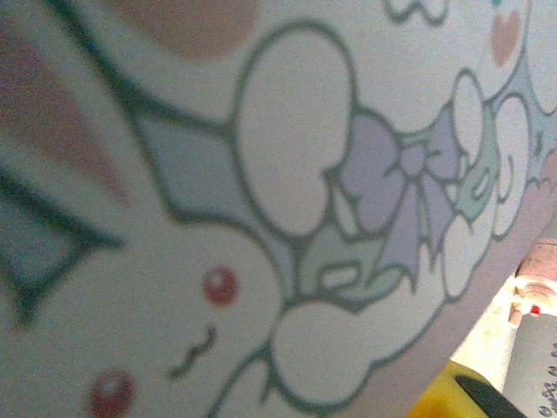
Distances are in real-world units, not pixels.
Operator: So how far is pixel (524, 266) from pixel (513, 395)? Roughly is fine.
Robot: Approx. 25cm.
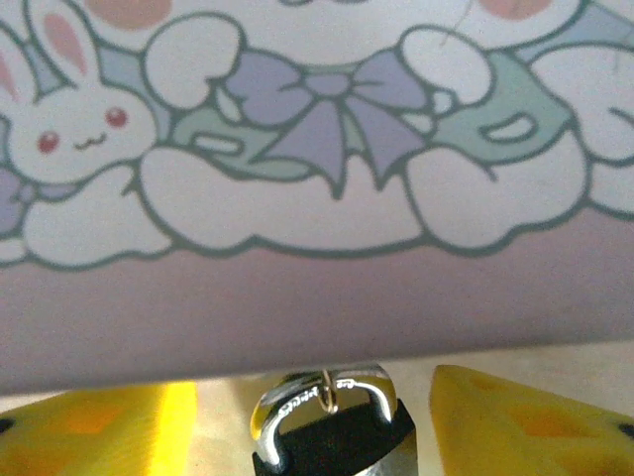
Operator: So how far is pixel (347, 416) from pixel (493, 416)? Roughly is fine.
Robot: Approx. 4cm.
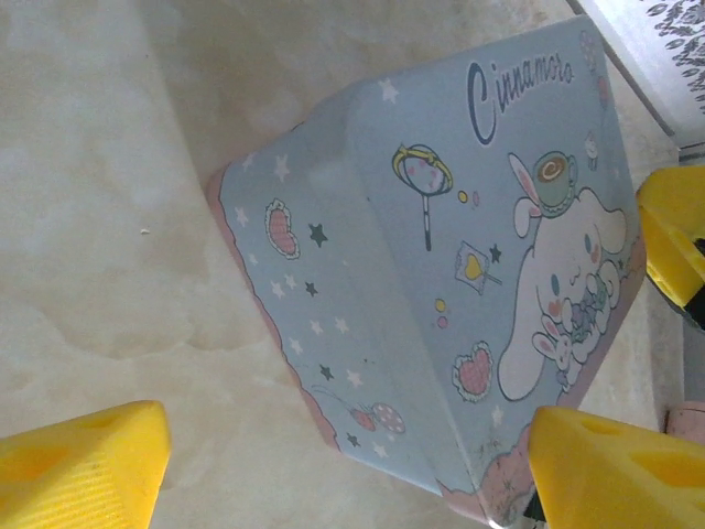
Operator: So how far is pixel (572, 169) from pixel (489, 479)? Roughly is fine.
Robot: Approx. 11cm.
